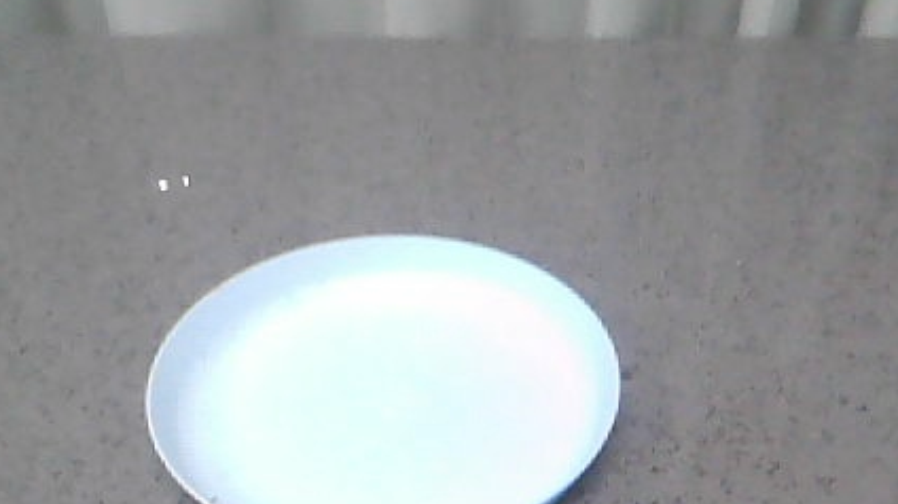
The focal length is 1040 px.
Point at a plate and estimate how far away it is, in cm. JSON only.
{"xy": [378, 399], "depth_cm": 42.6}
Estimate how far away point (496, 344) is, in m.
0.452
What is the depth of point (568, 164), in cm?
56.5
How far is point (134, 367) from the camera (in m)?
0.436
